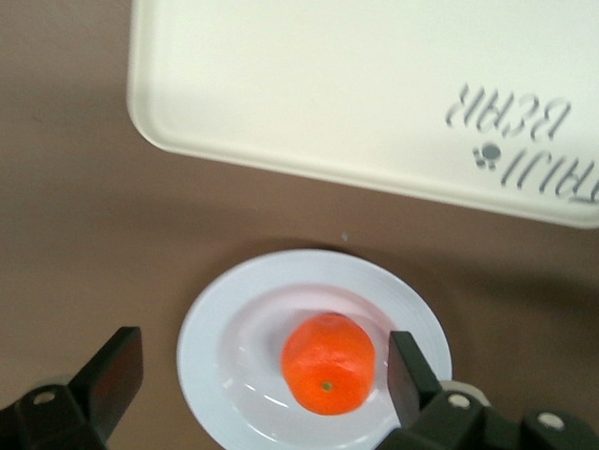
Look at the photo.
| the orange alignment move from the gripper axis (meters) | right 0.036 / down 0.066 |
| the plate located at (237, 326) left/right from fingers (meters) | left 0.035 |
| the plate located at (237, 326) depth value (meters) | 0.346 |
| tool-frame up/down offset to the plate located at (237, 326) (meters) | down 0.062 |
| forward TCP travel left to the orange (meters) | 0.134 |
